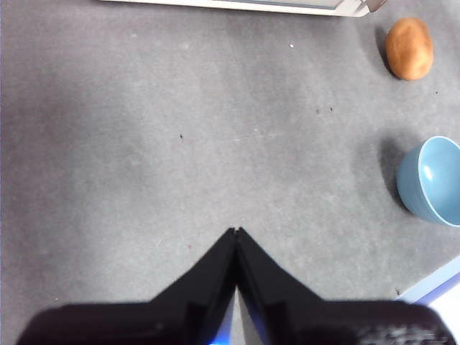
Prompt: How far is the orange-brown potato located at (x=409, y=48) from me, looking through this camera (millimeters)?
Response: 474

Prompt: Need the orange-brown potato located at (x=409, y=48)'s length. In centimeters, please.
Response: 9.2

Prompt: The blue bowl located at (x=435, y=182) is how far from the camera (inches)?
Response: 18.7

